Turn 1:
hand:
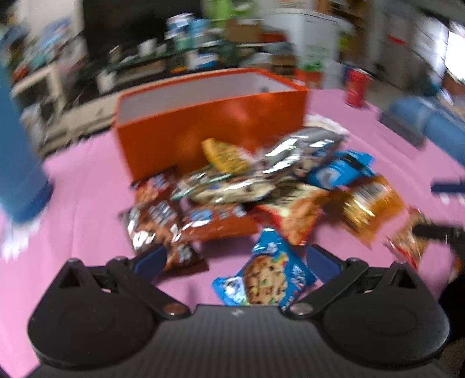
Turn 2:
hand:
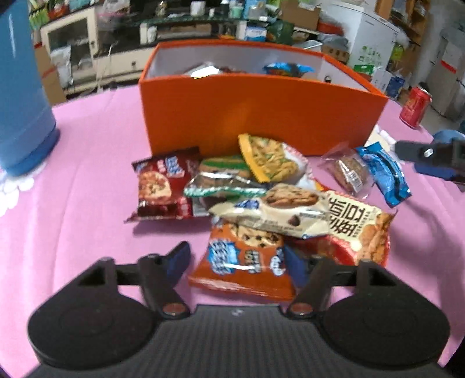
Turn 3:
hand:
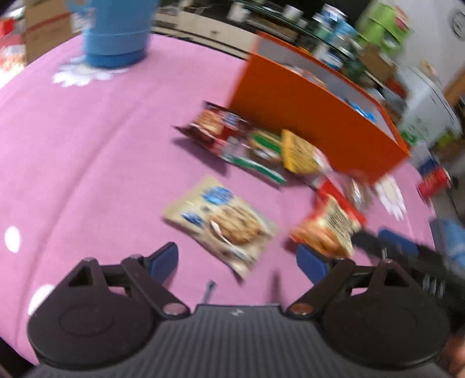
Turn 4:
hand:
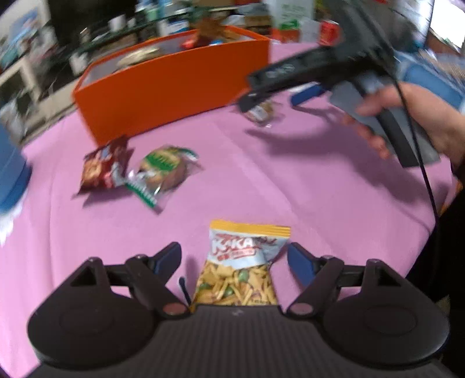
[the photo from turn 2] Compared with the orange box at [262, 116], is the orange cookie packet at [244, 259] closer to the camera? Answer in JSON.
{"estimate": true}
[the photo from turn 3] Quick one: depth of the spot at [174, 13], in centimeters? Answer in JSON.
{"estimate_cm": 116.3}
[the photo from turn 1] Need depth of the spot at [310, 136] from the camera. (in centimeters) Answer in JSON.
{"estimate_cm": 20.2}
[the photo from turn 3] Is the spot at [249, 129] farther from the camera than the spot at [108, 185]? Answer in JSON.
{"estimate": true}
